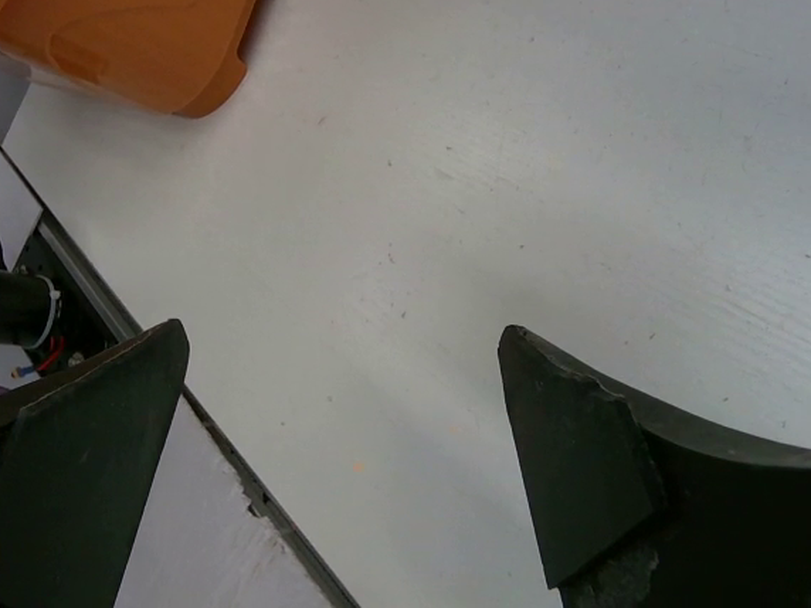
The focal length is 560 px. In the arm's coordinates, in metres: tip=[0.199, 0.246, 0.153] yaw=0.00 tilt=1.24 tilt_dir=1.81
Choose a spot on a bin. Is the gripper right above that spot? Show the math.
Bin: at (135, 13)
Where the gripper would land: (516, 379)
Error right in the image: about -0.188 m
Error up in the image: about 0.222 m
Image right, in the arm's axes = (cos(yaw), sin(yaw)) = (cos(0.00), sin(0.00)) = (1.000, 0.000)
Image up, in the arm's axes = (-sin(yaw), cos(yaw)) = (0.000, 1.000)
Move = error right * image right + error up * image up = -0.188 * (1.000, 0.000) + 0.222 * (0.000, 1.000) = (-0.188, 0.222) m
Goal = tip + move = (0.199, 0.246) + (-0.188, 0.222) = (0.011, 0.468) m
Length of the move = sqrt((-0.188)^2 + 0.222^2) = 0.291 m
Lined up (within 0.02 m)? 0.291 >= 0.02, so no
